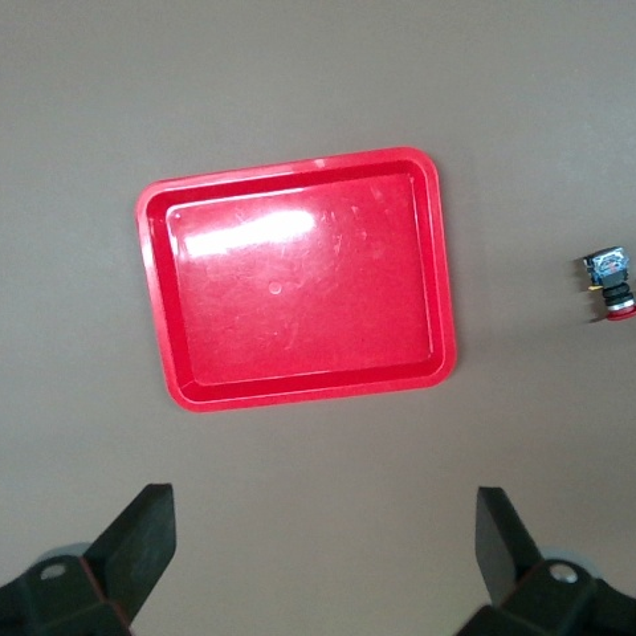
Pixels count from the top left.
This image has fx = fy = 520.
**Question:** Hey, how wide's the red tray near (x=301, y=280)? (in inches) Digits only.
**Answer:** 13.2

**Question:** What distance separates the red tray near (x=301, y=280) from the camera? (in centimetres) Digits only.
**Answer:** 59.4

